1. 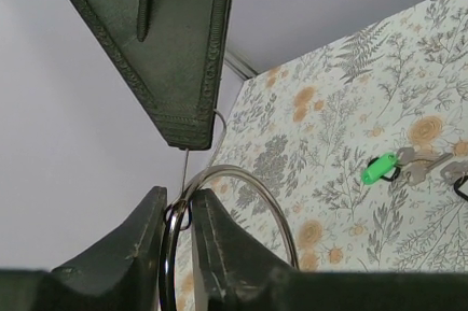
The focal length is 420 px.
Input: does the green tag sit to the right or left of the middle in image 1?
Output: right
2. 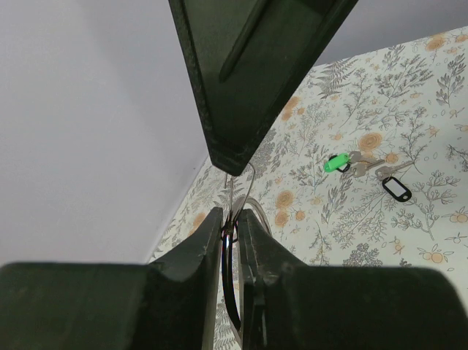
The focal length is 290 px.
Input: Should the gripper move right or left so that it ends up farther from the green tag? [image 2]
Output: left
